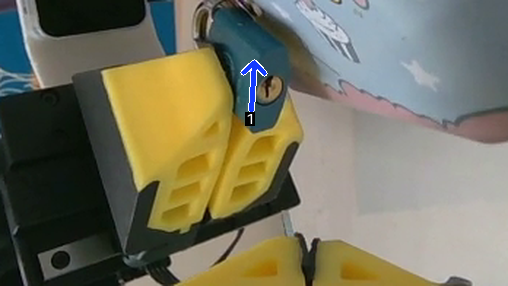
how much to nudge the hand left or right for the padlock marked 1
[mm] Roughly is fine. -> 14 to the left
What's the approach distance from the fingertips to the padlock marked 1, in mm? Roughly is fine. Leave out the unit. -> 53
